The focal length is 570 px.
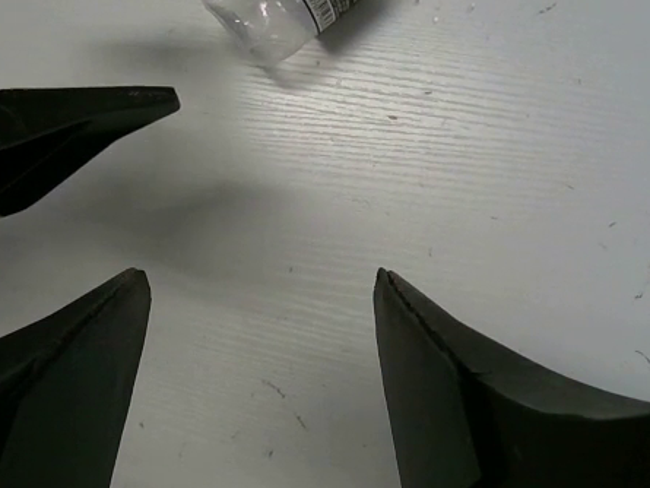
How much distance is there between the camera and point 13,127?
6.36 inches

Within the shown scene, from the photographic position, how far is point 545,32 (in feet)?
0.961

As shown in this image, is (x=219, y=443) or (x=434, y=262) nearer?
(x=434, y=262)

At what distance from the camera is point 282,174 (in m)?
0.317

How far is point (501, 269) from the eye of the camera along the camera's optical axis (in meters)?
0.300

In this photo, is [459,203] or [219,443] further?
[219,443]

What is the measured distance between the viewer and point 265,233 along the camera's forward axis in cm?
32.0

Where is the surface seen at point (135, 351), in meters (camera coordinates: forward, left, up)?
(0.135, 0.045, -0.026)

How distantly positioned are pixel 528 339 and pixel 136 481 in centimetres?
23.8

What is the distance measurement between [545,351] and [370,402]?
94 millimetres

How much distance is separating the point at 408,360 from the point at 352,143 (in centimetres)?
21.0

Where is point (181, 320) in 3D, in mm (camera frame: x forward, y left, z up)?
(330, 83, -44)

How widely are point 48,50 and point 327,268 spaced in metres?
0.220

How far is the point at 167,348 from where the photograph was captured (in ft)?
1.090

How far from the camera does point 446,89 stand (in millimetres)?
302

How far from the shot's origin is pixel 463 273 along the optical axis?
304 mm

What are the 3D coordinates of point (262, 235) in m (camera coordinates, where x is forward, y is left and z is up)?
(0.320, 0.036, 0.005)

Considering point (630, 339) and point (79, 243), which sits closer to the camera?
point (630, 339)

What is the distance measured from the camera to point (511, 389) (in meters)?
0.077

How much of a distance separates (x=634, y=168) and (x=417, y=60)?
0.395ft

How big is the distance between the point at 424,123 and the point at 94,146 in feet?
0.560
